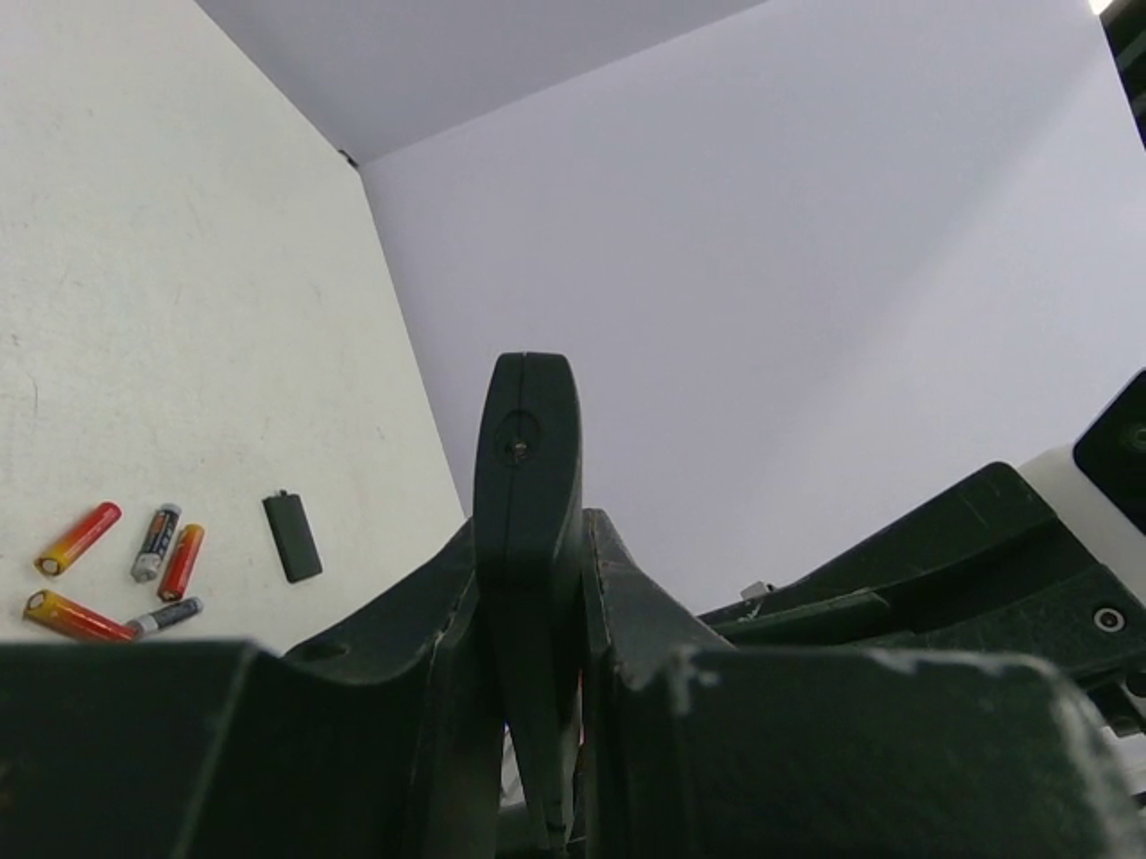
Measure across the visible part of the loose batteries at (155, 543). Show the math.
Real size ≈ 4.1 cm
Edges: (140, 582), (171, 506)
Apparent size = sqrt((171 - 140)^2 + (582 - 506)^2) = 82 px
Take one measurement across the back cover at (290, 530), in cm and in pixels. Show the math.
Real size ≈ 5.8 cm
Edges: (278, 493), (306, 578)
Apparent size = sqrt((306 - 278)^2 + (578 - 493)^2) = 89 px
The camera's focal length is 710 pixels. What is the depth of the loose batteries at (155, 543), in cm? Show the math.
Depth = focal length * real size / apparent size = 710 * 4.1 / 82 = 35.5 cm
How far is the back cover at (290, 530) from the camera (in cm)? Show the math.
Depth = focal length * real size / apparent size = 710 * 5.8 / 89 = 46.3 cm
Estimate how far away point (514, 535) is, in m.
0.083
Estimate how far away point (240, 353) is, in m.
0.477
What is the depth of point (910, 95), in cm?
85.5
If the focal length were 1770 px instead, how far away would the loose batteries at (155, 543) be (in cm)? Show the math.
Depth = focal length * real size / apparent size = 1770 * 4.1 / 82 = 88.5 cm
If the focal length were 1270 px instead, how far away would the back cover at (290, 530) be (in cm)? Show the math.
Depth = focal length * real size / apparent size = 1270 * 5.8 / 89 = 82.8 cm
